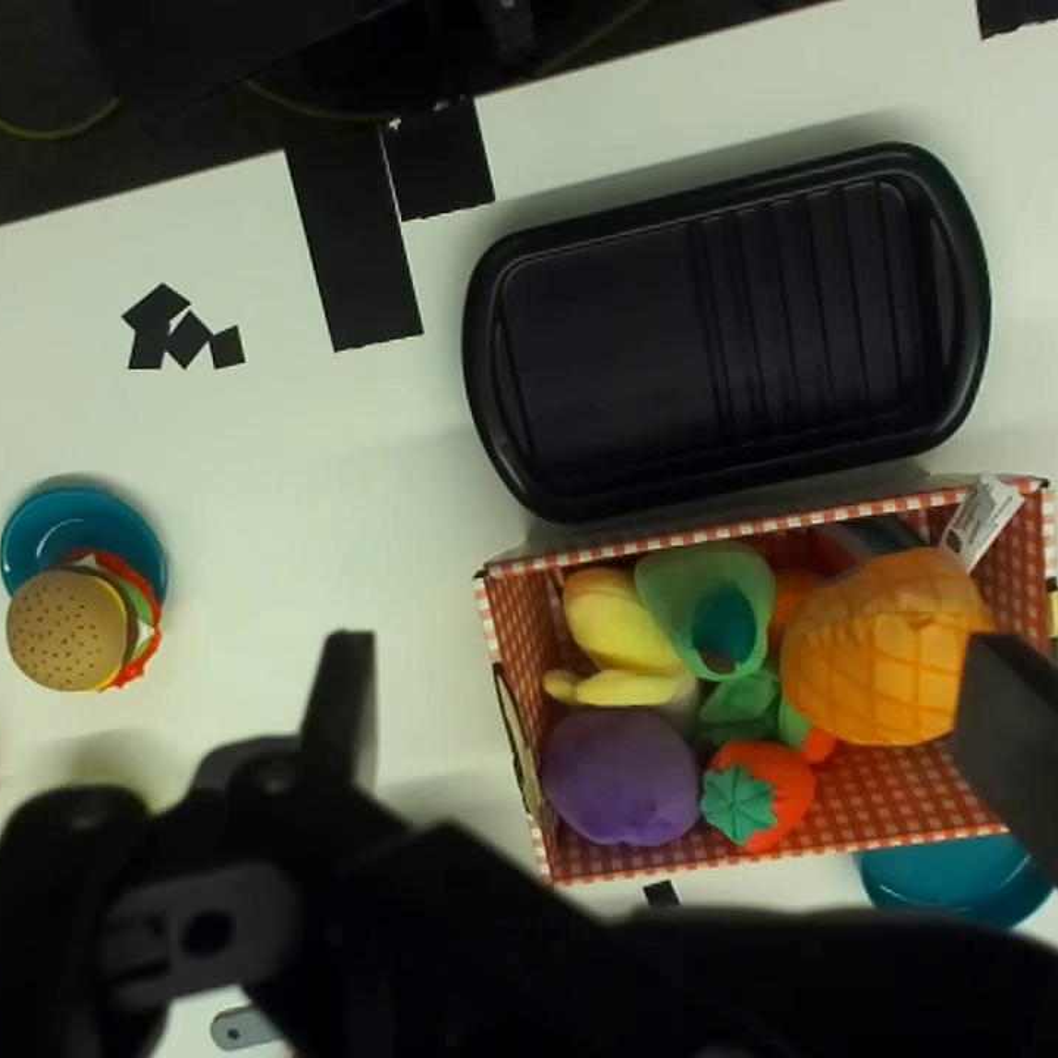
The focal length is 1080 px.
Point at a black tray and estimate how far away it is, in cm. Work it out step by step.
Position in the image: (725, 335)
Edge pixels: (471, 402), (988, 278)
Apparent size = √((988 − 471)² + (402 − 278)²) = 532 px
Actual size ≈ 25.9 cm
Depth = focal length × actual size / apparent size = 1080 × 25.9 / 532 = 52.6 cm
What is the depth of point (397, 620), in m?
0.634
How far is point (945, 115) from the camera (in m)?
0.529
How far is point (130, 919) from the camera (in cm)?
9.9
